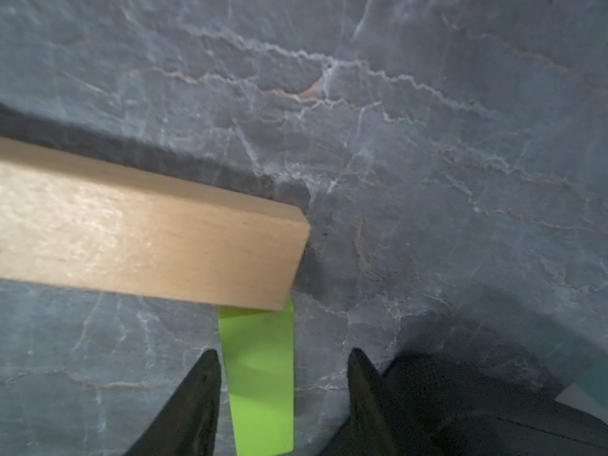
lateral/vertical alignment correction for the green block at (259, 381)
You point straight at the green block at (259, 381) after moving 1.0 cm left and 0.9 cm down.
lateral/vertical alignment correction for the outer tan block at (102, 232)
You point straight at the outer tan block at (102, 232) after moving 4.6 cm left and 5.4 cm up.
